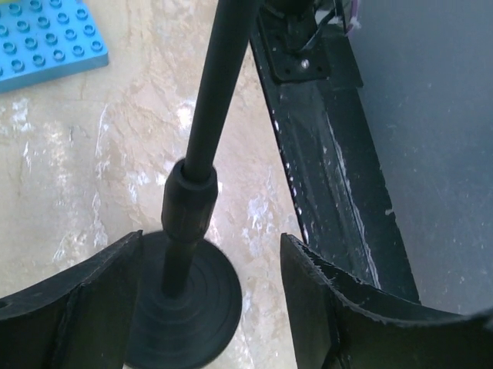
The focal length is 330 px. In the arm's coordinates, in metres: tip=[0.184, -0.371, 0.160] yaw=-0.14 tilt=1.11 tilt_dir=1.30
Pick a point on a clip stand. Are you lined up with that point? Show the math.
Clip stand: at (189, 307)
Where the gripper would land, going straight down: (174, 256)
Offset right in the image ~ 0.012 m
Offset up in the image ~ -0.041 m
Image right, in the arm's axes = (cos(yaw), sin(yaw)) = (cos(-0.14), sin(-0.14)) = (0.990, -0.140)
Image up, in the arm's axes = (-sin(yaw), cos(yaw)) = (0.140, 0.990)
Move = offset right * image right + offset up * image up = 0.012 * (0.990, -0.140) + (-0.041) * (0.140, 0.990) = (0.006, -0.042) m
Target = tip + move = (0.184, -0.371) + (0.006, -0.042) = (0.190, -0.413) m
Length of the move = sqrt(0.006**2 + (-0.042)**2) = 0.042 m
Lined up (within 0.02 m)? 0.042 >= 0.02, so no
